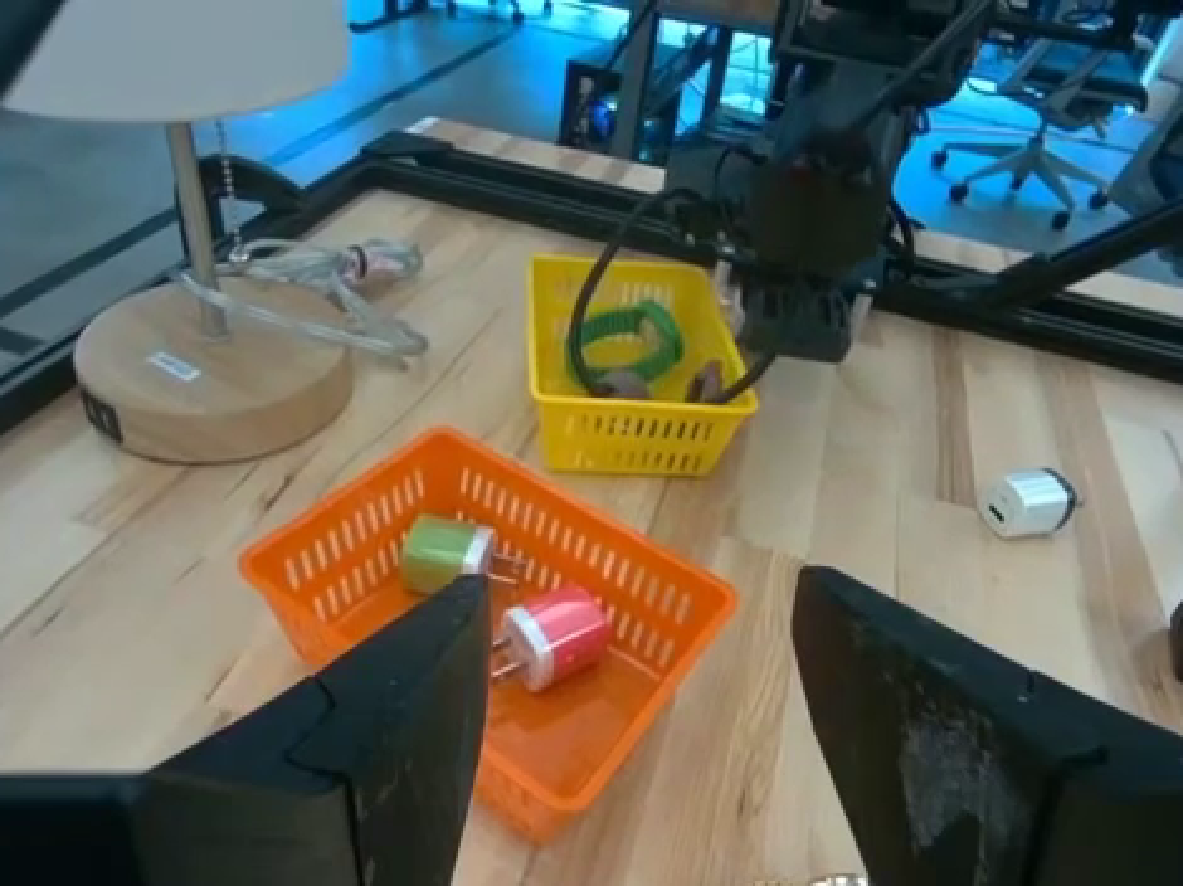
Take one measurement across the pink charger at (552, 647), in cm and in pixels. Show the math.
Real size ≈ 3.2 cm
Opposite edges: (533, 600), (565, 676)
Size in pixels = √((565 − 533)² + (676 − 600)²) = 82 px
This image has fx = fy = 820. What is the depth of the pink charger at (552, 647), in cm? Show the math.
Depth = focal length × real size / size in pixels = 820 × 3.2 / 82 = 32.0 cm
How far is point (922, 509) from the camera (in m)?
0.447
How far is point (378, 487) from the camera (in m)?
0.339
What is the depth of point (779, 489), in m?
0.448
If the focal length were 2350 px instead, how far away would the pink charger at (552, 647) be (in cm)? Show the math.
Depth = focal length × real size / size in pixels = 2350 × 3.2 / 82 = 91.7 cm
